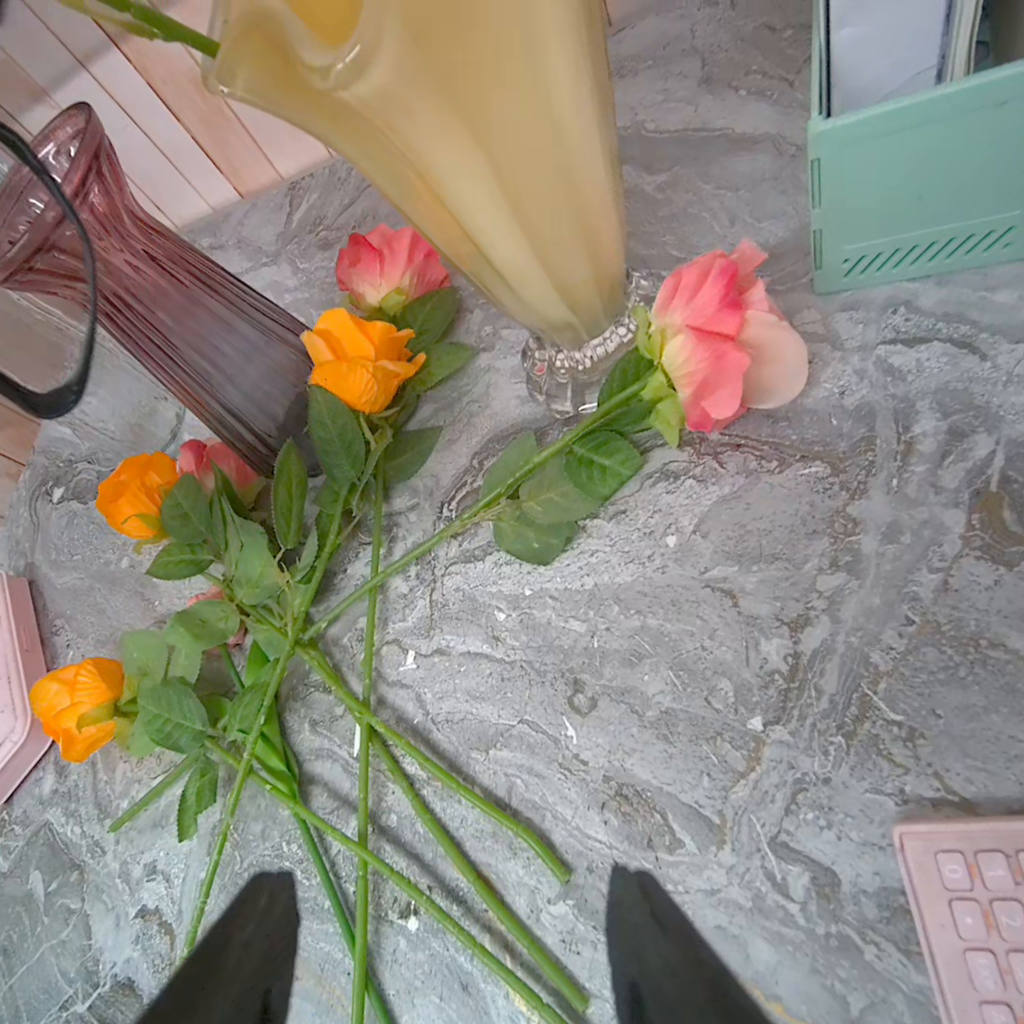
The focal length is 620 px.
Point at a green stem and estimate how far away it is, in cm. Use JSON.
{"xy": [500, 816], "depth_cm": 29.8}
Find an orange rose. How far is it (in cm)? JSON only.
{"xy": [364, 364], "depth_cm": 37.1}
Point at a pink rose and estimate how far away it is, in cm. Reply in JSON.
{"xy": [389, 264], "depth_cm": 42.2}
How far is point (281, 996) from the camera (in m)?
0.089
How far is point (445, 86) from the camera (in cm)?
18.6
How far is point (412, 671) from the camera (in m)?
0.360
